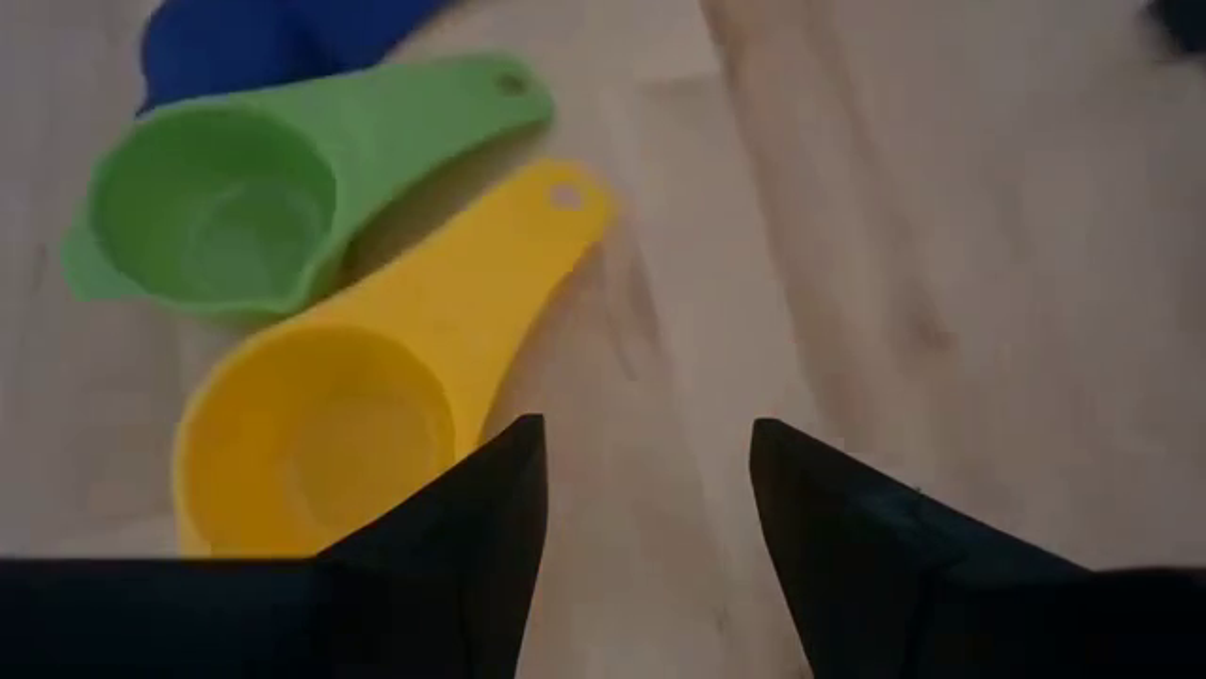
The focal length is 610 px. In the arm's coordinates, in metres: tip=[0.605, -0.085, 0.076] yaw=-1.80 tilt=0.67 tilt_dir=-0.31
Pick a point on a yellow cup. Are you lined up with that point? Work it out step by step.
Yellow cup: at (319, 444)
Spot straight below the gripper: (630, 488)
Error right in the picture ~ -0.079 m
Error up in the picture ~ 0.008 m
Picture right, in the arm's axes = (cos(yaw), sin(yaw)) = (cos(-1.80), sin(-1.80)) = (-0.227, -0.974)
Picture up, in the arm's axes = (-sin(yaw), cos(yaw)) = (0.974, -0.227)
Move = error right * picture right + error up * picture up = -0.079 * (-0.227, -0.974) + 0.008 * (0.974, -0.227) = (0.026, 0.075) m
New position = tip + move = (0.605, -0.085) + (0.026, 0.075) = (0.631, -0.010) m
Length of the move = sqrt(0.026**2 + 0.075**2) = 0.079 m
Lined up (within 0.02 m)? 0.079 >= 0.02, so no
